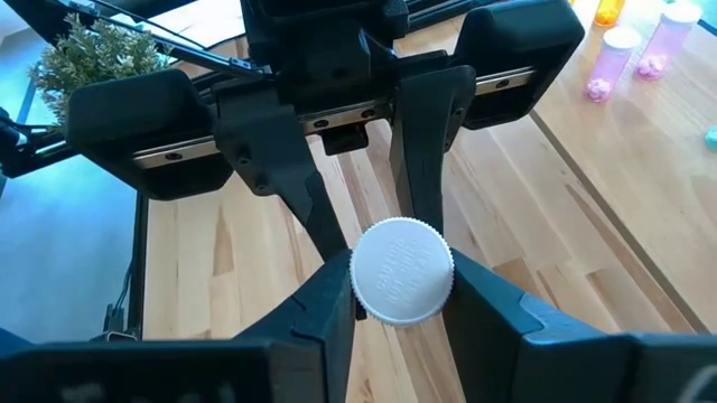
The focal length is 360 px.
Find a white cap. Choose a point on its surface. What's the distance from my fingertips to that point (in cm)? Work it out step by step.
Where the fingertips would meet: pixel (400, 264), depth ≈ 10.9 cm
White cap: pixel (402, 269), depth ≈ 8.8 cm
Forward = object depth - fingertip depth = 8.8 - 10.9 = -2.1 cm
Right of the fingertips ≈ -0.2 cm
Down from the fingertips ≈ -0.2 cm
Distance = sqrt(forward^2 + right^2 + down^2) = sqrt((-2.1)^2 + (-0.2)^2 + (-0.2)^2) = 2.1 cm
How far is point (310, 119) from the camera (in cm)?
14.4
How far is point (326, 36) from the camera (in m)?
0.13
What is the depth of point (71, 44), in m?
0.47
